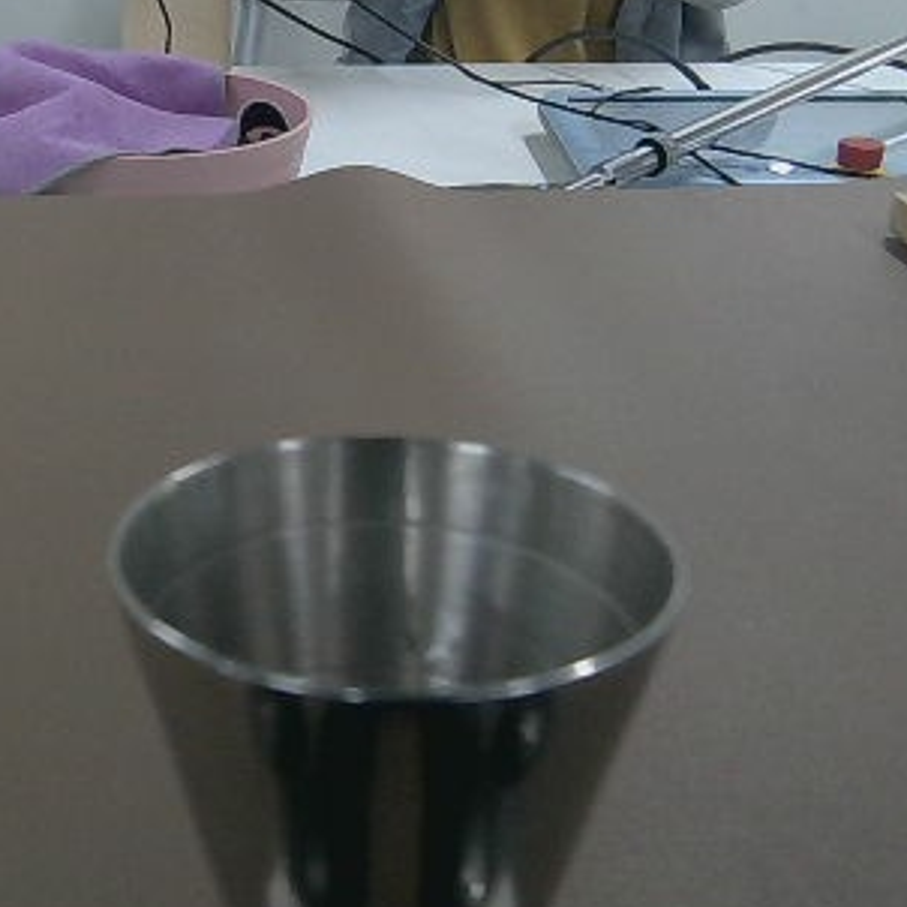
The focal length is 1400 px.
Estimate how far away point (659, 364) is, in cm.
46.3
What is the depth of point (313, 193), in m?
0.610
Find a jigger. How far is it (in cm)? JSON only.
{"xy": [397, 638], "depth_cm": 19.6}
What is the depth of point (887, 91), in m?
1.167
